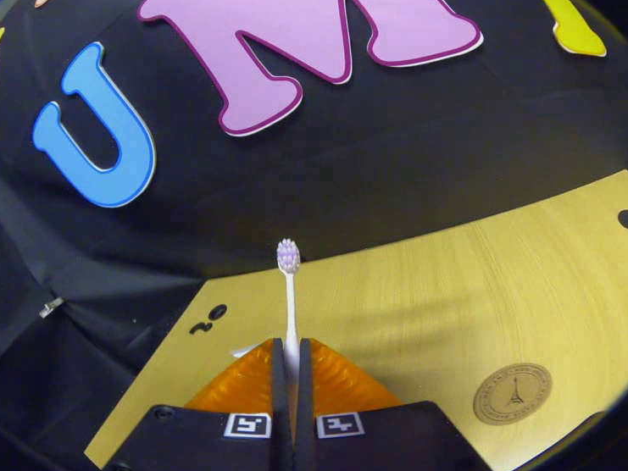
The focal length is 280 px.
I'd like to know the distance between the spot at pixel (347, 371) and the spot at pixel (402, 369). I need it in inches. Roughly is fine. That's roughly 10 in.
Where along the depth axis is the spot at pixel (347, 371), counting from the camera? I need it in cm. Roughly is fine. Around 10 cm.
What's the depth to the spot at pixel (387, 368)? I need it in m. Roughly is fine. I'd say 0.31 m.
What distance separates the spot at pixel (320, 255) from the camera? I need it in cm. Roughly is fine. About 57 cm from the camera.
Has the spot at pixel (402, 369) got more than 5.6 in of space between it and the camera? Yes
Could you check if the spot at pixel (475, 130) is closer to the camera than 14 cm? No
